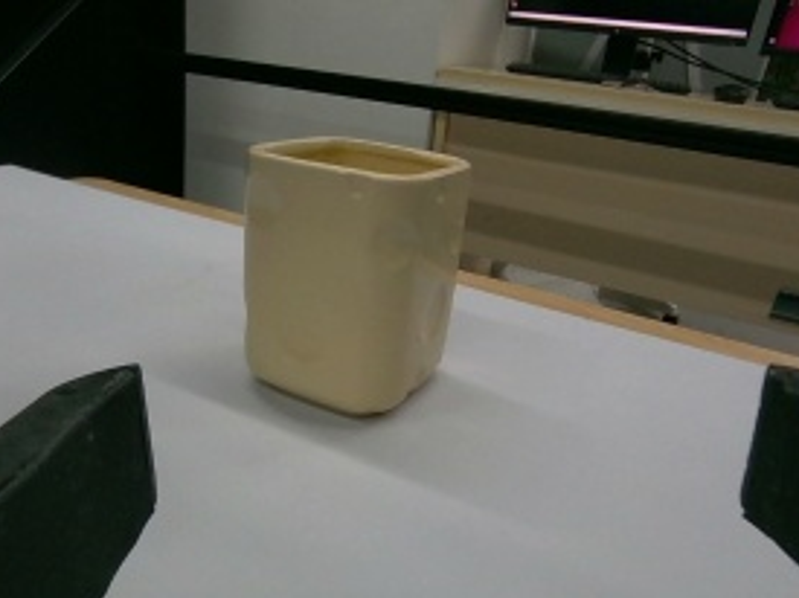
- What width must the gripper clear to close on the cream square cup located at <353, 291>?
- I'd estimate 3.7 inches.
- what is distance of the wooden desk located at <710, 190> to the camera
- It's 50.8 inches away.
